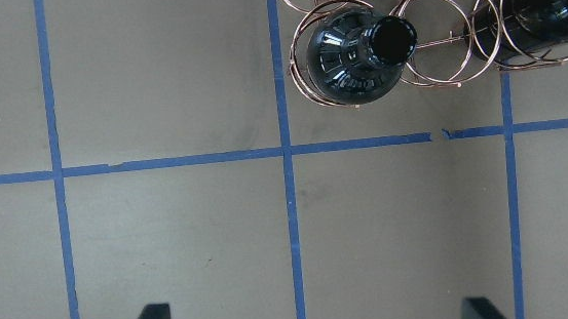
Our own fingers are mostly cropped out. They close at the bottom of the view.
In the pointing direction, the distance still to close between the jaws and the bottle at (361, 48) is 11.6 cm.
To reach the bottle at (361, 48), the hand has to go right.
To aim directly at the bottle at (361, 48), the end effector must shift, in its own camera frame, up.
